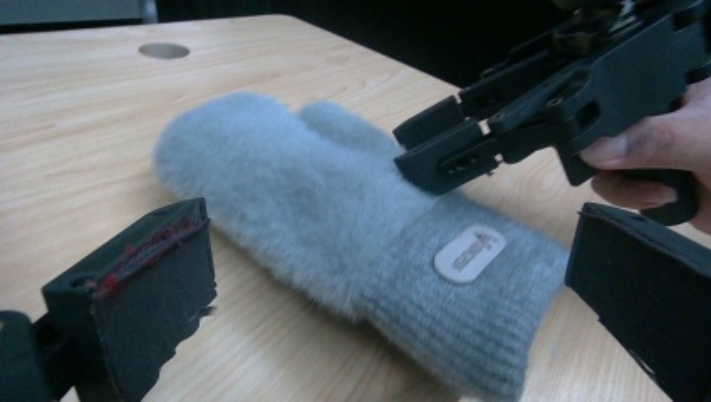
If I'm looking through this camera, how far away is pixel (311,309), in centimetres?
18 cm
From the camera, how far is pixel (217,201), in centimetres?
18 cm
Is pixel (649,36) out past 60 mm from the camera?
Yes
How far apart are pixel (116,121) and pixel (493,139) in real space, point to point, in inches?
11 in
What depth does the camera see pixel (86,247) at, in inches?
7 in
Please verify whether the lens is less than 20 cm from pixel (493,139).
Yes
